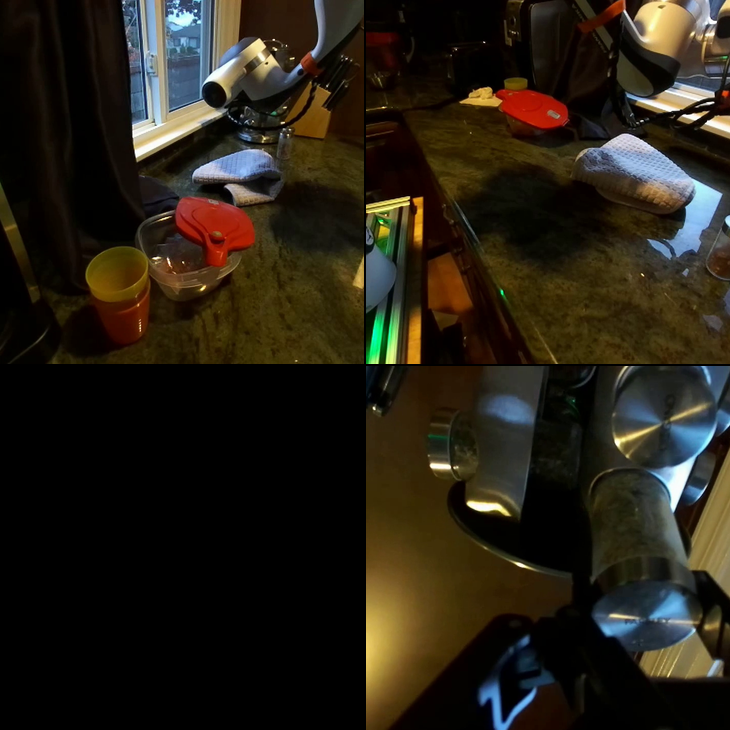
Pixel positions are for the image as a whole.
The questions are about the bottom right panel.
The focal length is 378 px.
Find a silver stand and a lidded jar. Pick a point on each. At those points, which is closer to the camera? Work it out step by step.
Silver stand: pixel (505, 433), depth ~ 20.0 cm
Lidded jar: pixel (665, 423), depth ~ 17.1 cm
Depths: 17.1 < 20.0
Closer: lidded jar
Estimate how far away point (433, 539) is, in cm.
51.8
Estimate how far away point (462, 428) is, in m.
0.219
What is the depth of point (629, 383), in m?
0.168
